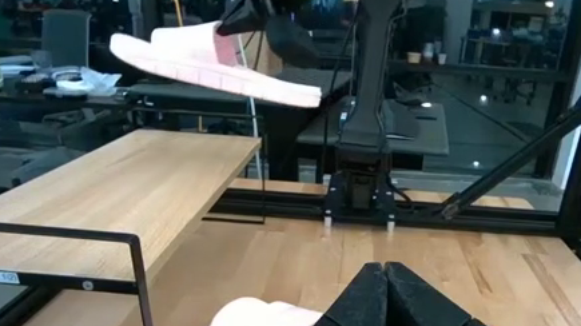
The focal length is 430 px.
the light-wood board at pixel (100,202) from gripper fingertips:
39.2 cm.
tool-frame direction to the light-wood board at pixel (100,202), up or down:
Down.
